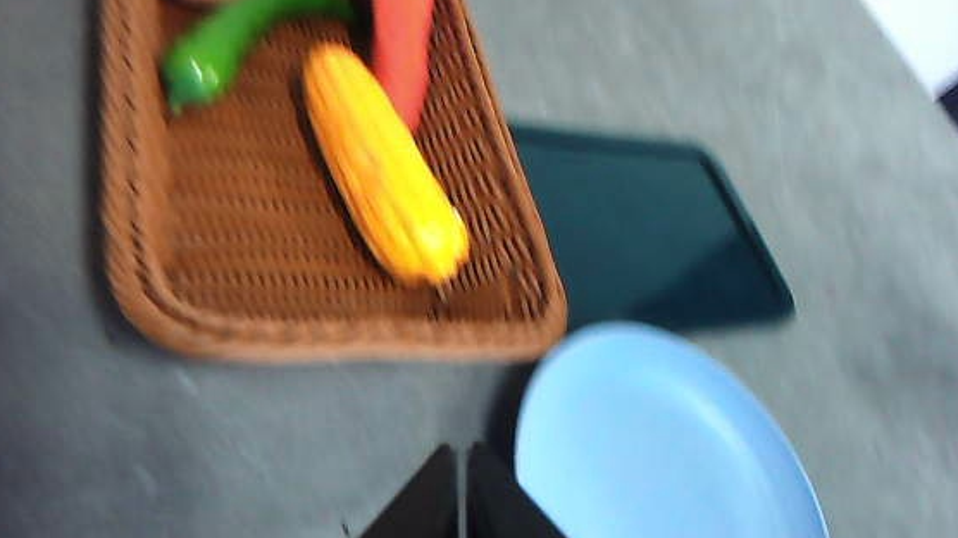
- Does the brown woven wicker basket near (236, 259) sit right of your fingertips? Reply YES or NO.
= NO.
- How must the green pepper near (202, 64) translate in the camera frame (left/right, up/down, forward/back) to arrive where the brown woven wicker basket near (236, 259) is? Answer in cm. A rough figure will do. Positive means left and down and forward.
= [-2, 9, -1]
- Given that the green pepper near (202, 64) won't move, must the corn near (412, 231) go left or right to reach it?
= left
- Is the corn near (412, 231) down or up from the green pepper near (202, 64), going by the image?
= down
